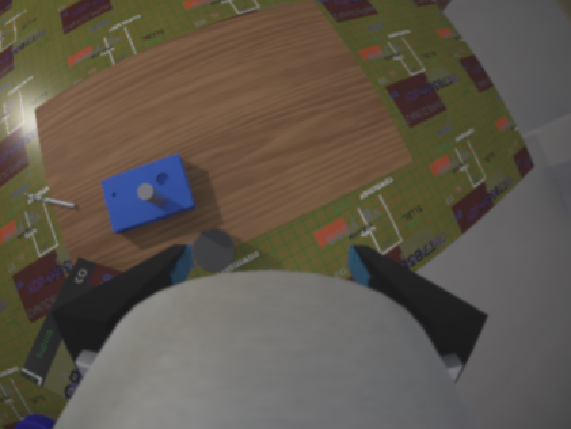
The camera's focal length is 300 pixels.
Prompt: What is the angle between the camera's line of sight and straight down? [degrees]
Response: 11°

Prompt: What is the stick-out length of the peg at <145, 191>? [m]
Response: 0.05 m

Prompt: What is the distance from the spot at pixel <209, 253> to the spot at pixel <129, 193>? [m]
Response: 0.09 m

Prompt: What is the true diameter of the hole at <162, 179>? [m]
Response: 0.01 m

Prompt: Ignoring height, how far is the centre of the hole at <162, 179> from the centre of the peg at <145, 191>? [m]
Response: 0.02 m

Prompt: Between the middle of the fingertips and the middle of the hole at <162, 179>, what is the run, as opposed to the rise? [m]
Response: 0.10 m

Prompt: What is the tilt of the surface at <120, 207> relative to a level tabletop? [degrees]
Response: 0°

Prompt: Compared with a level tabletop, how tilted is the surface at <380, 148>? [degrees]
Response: 0°

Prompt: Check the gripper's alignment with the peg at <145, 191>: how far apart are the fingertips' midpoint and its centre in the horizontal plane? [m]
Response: 0.09 m

